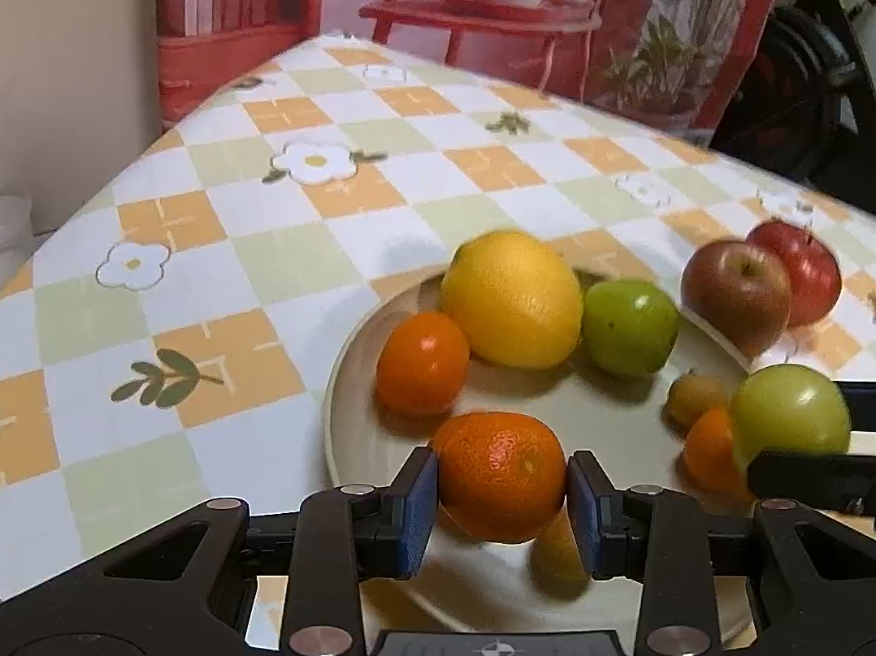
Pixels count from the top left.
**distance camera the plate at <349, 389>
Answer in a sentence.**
I'd estimate 22.6 centimetres.

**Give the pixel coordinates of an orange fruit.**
<421, 364>

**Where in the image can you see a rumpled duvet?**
I can't tell, because I don't see any rumpled duvet.

